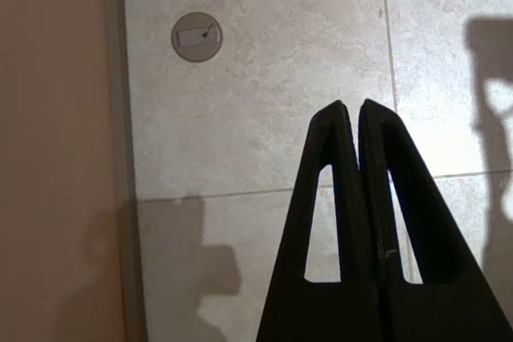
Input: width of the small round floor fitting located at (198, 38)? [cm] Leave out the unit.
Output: 6.0
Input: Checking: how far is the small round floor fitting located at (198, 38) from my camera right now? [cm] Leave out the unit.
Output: 64.0
